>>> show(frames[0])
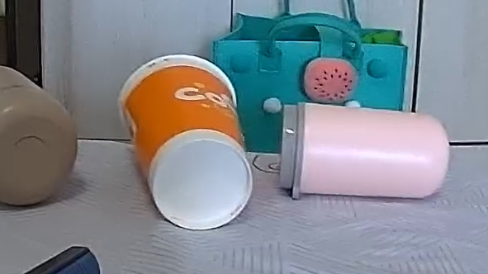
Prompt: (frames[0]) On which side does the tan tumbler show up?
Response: Left.

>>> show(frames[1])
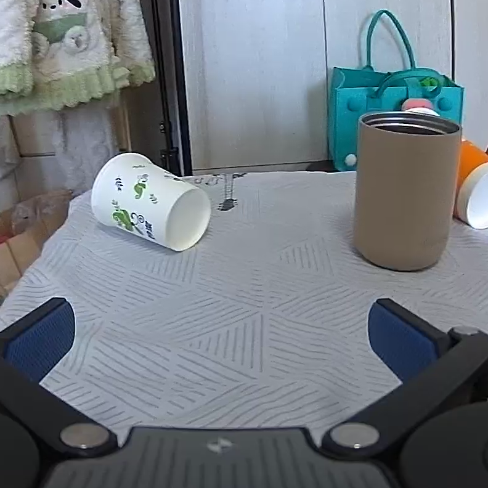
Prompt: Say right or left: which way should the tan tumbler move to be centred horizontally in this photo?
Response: Left.

